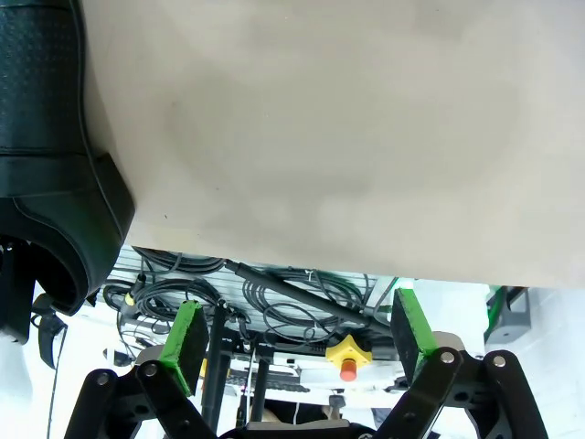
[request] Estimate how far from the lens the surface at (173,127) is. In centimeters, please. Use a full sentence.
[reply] The depth of the surface at (173,127) is 18.9 cm.
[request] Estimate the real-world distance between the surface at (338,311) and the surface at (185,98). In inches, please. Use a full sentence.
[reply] The distance from the surface at (338,311) to the surface at (185,98) is 20.2 in.
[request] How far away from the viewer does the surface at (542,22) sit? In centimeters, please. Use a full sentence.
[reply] From where the picture was taken, the surface at (542,22) is about 10.6 cm away.
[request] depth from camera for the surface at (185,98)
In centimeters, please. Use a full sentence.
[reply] The camera is separated from the surface at (185,98) by 17.3 cm.
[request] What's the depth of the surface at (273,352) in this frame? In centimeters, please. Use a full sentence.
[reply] The distance between the lens and the surface at (273,352) is 77.5 cm.
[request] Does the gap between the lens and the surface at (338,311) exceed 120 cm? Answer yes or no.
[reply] no
